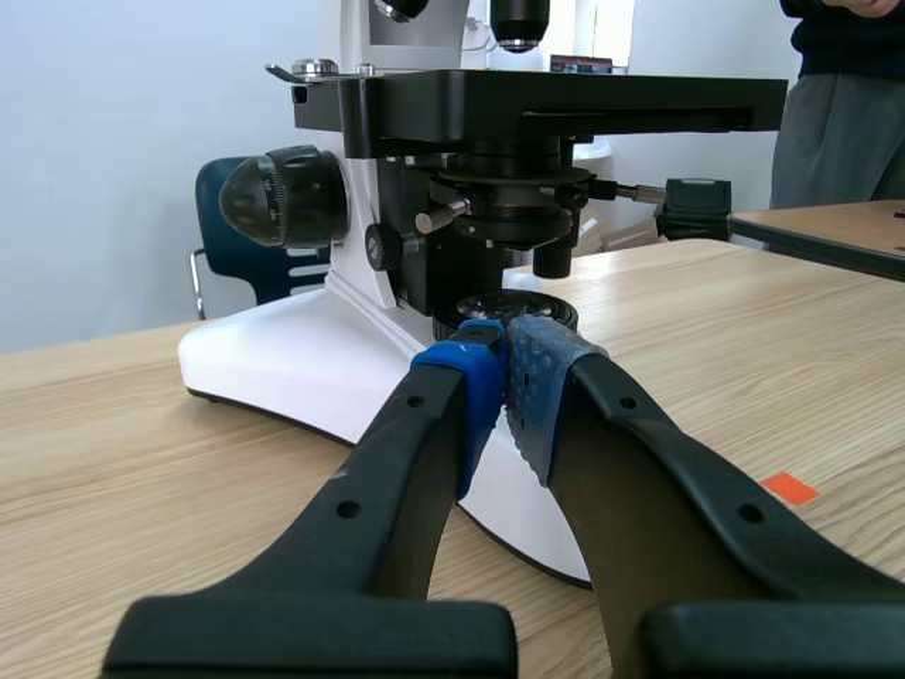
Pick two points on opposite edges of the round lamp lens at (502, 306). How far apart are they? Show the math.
Physical size ≈ 4.3 cm
Opposite edges: (457, 306), (553, 306)
Apparent size = 553 - 457 = 96 px
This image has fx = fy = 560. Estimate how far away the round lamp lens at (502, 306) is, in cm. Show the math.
Distance from the camera = focal length * physical size / apparent size = 560 * 4.3 / 96 = 25.1 cm
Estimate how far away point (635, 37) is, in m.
1.681
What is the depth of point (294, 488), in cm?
26.9
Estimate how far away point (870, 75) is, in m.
1.069
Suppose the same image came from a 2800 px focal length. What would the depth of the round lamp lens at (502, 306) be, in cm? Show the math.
Distance from the camera = focal length * physical size / apparent size = 2800 * 4.3 / 96 = 125.4 cm
